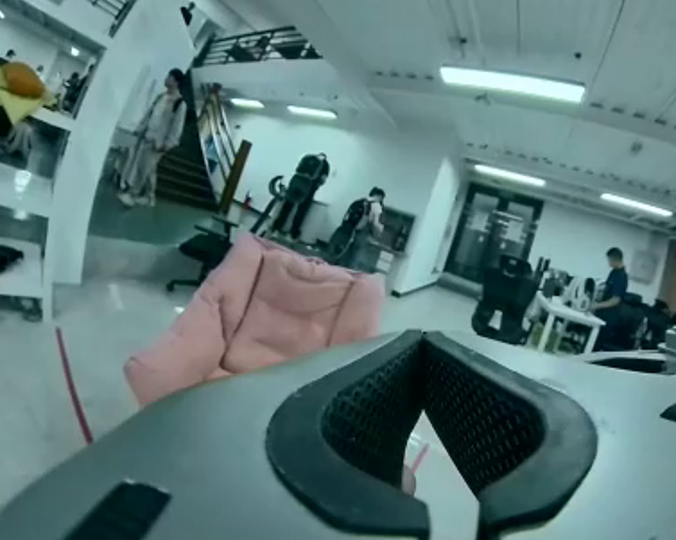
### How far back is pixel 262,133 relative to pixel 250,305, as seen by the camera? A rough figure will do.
4.2 metres

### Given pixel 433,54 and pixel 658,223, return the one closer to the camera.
pixel 433,54

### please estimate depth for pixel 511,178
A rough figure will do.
3.7 metres

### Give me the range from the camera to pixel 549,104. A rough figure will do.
1.8 metres

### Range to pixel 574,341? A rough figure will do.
2.7 metres

